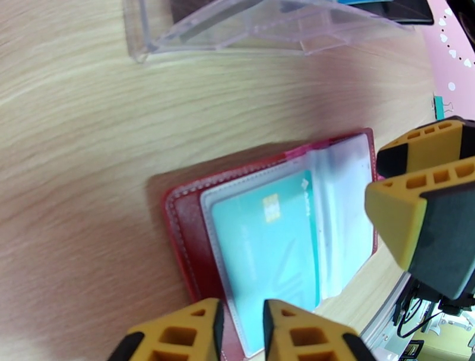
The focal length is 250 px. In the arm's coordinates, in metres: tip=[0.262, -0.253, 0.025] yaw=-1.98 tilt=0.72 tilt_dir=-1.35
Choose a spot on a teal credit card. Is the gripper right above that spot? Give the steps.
Teal credit card: pixel (266, 250)
Going straight down, the gripper lands at: (230, 297)
Offset right in the image ≈ 0.018 m
Offset up in the image ≈ 0.019 m
Image right, in the arm's axes = (cos(yaw), sin(yaw)) = (cos(-1.98), sin(-1.98)) = (-0.398, -0.917)
Image up, in the arm's axes = (-sin(yaw), cos(yaw)) = (0.917, -0.398)
Move = offset right × image right + offset up × image up = 0.018 × (-0.398, -0.917) + 0.019 × (0.917, -0.398) = (0.010, -0.024) m
New position = tip + move = (0.262, -0.253) + (0.010, -0.024) = (0.272, -0.277) m
Length of the move = √(0.010² + (-0.024)²) = 0.026 m
Lined up (within 0.02 m)? 0.026 ≥ 0.02, so no
